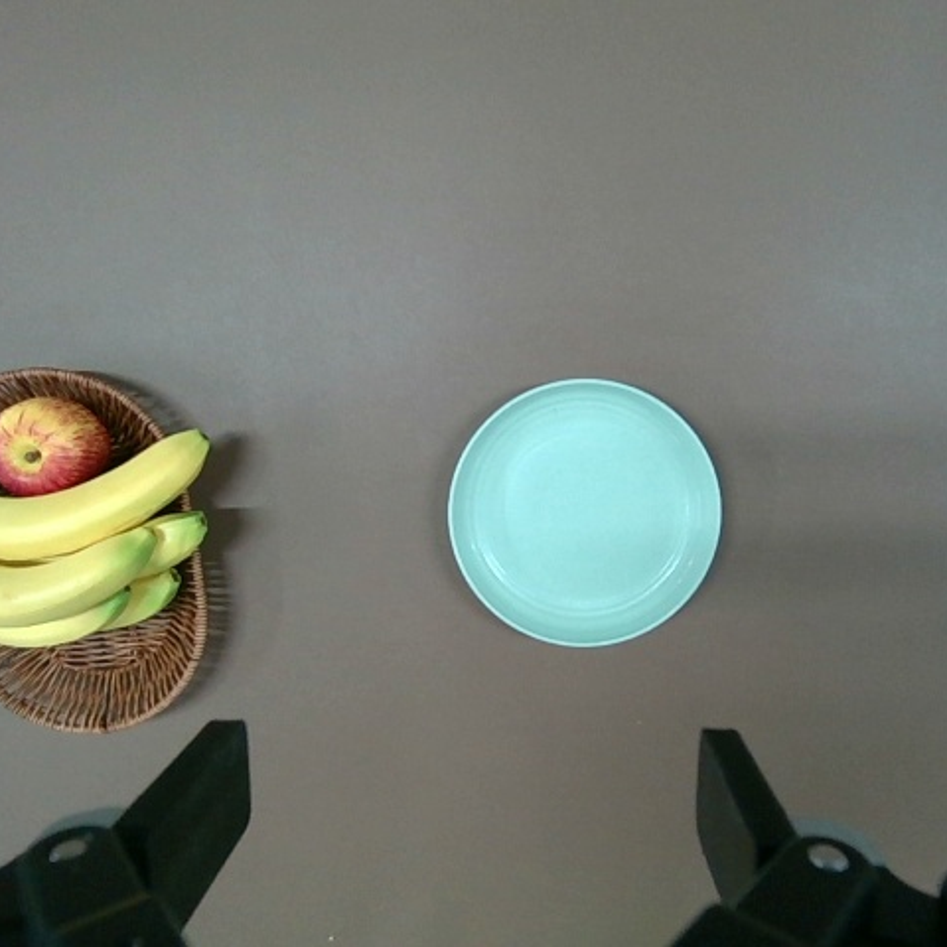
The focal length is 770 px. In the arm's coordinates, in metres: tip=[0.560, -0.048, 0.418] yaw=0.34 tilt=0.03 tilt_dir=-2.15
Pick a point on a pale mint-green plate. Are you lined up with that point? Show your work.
Pale mint-green plate: at (584, 508)
Where the gripper would land: (524, 505)
Error right in the picture: about 0.046 m
Error up in the picture: about -0.002 m
Picture right, in the arm's axes = (cos(yaw), sin(yaw)) = (cos(0.34), sin(0.34)) = (0.943, 0.333)
Picture up, in the arm's axes = (-sin(yaw), cos(yaw)) = (-0.333, 0.943)
Move = error right * picture right + error up * picture up = 0.046 * (0.943, 0.333) + (-0.002) * (-0.333, 0.943) = (0.044, 0.013) m
Goal = tip + move = (0.560, -0.048) + (0.044, 0.013) = (0.604, -0.035) m
Length of the move = sqrt(0.044^2 + 0.013^2) = 0.046 m
Lined up (within 0.02 m)? 0.046 >= 0.02, so no
